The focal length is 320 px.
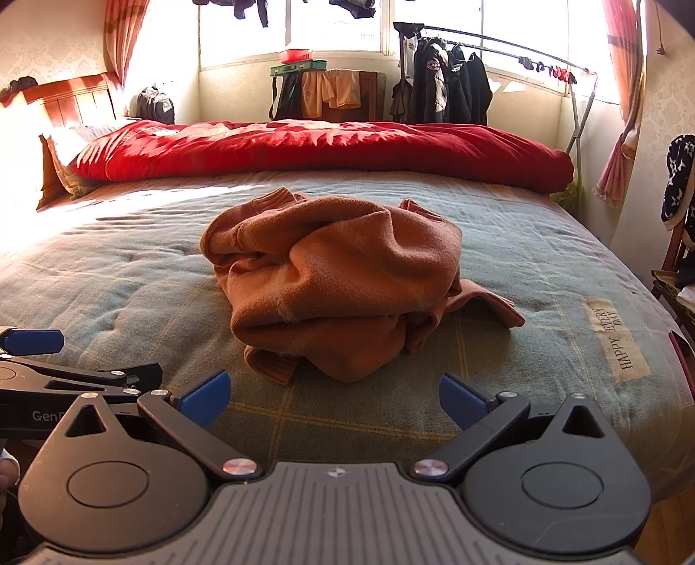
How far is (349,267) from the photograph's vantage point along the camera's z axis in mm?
242

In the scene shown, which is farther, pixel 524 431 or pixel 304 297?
pixel 304 297

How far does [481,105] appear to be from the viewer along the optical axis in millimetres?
1772

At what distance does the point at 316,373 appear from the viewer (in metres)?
0.288

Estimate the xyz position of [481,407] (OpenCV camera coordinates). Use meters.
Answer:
(0.048, 0.036, 0.097)

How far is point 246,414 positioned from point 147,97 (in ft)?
7.085

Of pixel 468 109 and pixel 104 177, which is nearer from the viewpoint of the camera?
pixel 104 177

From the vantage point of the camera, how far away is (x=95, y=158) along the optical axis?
3.020ft

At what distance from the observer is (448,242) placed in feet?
0.890

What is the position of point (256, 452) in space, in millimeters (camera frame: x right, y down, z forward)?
(-64, 120, 231)

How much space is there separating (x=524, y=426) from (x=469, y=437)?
2.5 cm

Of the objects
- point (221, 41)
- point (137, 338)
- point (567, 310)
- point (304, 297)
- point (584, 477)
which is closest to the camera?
point (584, 477)

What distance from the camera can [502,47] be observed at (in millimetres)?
1684

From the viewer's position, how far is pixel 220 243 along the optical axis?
0.306 m

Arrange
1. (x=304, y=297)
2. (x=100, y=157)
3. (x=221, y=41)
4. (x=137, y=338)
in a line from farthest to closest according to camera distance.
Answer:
(x=221, y=41) > (x=100, y=157) > (x=137, y=338) > (x=304, y=297)

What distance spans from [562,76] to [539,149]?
1881 mm

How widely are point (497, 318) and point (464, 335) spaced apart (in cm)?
5.7

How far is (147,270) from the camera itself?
432 mm

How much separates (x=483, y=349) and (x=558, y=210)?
2.309 feet

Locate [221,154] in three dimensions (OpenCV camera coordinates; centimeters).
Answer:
(-34.6, -43.5, 85.5)

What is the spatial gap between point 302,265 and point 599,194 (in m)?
2.263

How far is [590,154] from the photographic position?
1.663 meters

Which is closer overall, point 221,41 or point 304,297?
point 304,297
